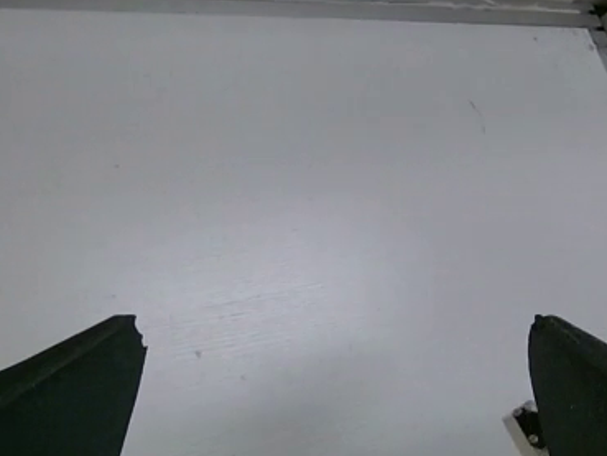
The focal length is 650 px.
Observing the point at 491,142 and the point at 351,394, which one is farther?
the point at 491,142

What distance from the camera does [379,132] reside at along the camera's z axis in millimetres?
676

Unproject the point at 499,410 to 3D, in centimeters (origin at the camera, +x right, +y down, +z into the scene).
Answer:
(18.7, 17.5, 59.5)

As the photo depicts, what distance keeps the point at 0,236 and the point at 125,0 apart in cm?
26.2

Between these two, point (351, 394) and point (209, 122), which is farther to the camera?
point (209, 122)

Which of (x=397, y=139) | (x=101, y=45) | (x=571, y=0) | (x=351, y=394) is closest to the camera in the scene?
(x=351, y=394)

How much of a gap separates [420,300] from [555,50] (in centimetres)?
44.5

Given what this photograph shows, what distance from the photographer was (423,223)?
2.133 feet

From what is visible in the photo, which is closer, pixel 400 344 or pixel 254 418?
pixel 254 418

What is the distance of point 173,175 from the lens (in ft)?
1.887

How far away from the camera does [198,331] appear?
0.527 metres

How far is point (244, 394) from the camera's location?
519 millimetres

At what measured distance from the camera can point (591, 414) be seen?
0.105 meters

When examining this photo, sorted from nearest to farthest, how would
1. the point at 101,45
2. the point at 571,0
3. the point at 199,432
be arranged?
1. the point at 199,432
2. the point at 101,45
3. the point at 571,0

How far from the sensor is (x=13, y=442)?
0.322ft

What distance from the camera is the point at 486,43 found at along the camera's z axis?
0.795 meters

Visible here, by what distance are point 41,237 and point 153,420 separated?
0.165m

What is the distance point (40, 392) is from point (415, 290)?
0.531 metres

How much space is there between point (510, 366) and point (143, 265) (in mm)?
361

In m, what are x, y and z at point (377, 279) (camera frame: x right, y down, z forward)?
(0.071, 0.049, 0.604)

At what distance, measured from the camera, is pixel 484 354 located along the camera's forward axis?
613mm

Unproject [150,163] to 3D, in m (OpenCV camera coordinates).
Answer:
(-0.131, -0.055, 0.572)

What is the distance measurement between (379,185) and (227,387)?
25.6cm
